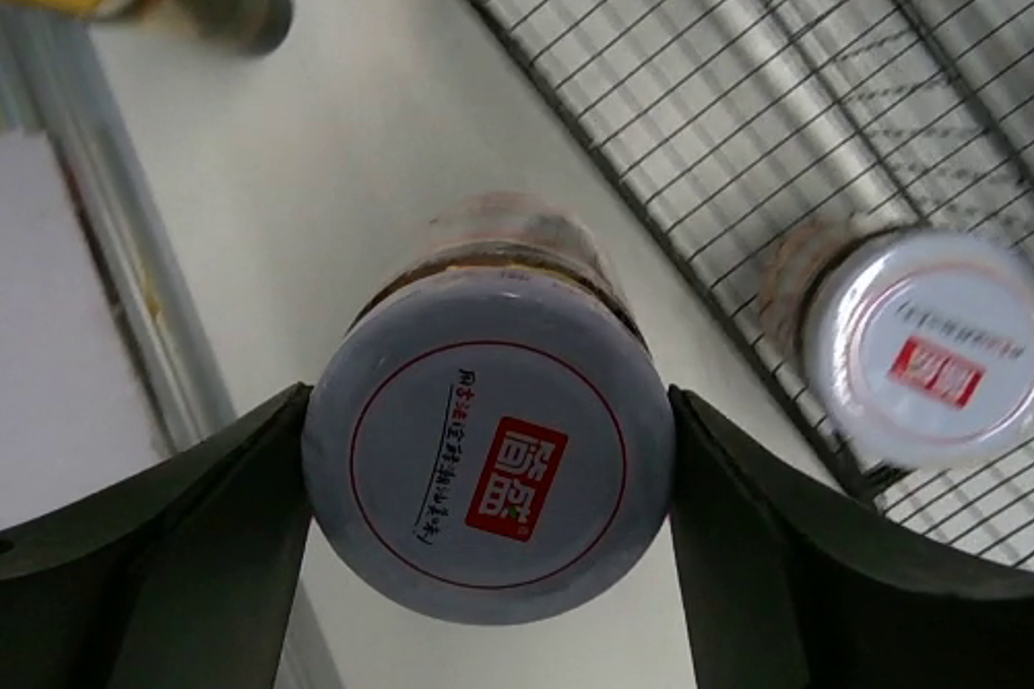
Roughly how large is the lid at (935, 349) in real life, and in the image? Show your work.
Actual span ~ 6.2 cm
Edge pixels: (847, 261), (1022, 436)
Span in the image = sqrt((1022 - 847)**2 + (436 - 261)**2) = 247 px
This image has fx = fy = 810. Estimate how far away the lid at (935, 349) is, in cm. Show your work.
Depth = focal length * actual span / span in the image = 810 * 6.2 / 247 = 20.3 cm
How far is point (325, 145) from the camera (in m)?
0.344
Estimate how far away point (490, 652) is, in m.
0.384
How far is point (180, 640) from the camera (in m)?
0.087
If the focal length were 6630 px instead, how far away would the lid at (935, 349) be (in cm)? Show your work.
Depth = focal length * actual span / span in the image = 6630 * 6.2 / 247 = 166.4 cm
